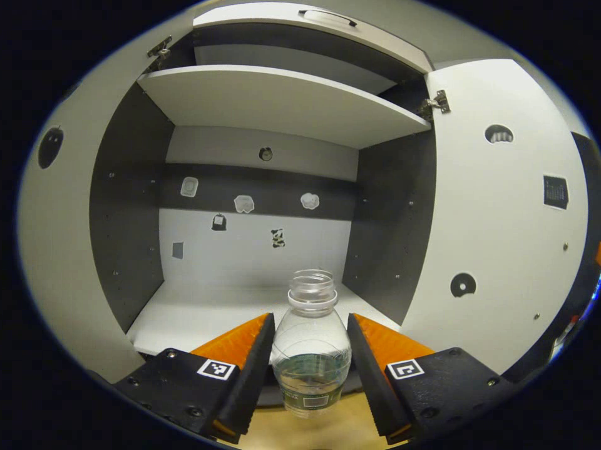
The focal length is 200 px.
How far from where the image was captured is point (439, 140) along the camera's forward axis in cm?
24.0

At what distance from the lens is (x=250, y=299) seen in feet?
1.323

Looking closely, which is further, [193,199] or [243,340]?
[193,199]

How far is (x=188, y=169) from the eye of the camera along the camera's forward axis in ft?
1.264

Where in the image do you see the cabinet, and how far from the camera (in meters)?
(262, 294), 0.438 meters

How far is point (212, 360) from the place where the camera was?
69 mm

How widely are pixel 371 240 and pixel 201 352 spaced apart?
1.346 feet

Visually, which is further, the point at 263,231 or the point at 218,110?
the point at 263,231

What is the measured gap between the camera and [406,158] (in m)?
0.332

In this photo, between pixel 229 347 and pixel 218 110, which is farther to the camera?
pixel 218 110

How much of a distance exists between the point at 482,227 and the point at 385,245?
219 mm

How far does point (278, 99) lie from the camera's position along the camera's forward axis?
0.264 meters

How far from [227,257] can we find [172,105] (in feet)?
1.309

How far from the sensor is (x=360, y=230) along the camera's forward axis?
47.0 centimetres

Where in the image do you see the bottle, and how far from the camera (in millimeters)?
(312, 350), 105 millimeters

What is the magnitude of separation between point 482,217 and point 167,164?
59.2 centimetres

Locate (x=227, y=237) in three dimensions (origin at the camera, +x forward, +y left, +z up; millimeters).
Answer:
(436, 168, -33)

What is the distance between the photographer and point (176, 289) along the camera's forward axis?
38.1 centimetres

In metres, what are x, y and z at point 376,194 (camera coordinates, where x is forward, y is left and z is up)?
(0.422, -0.170, 0.080)
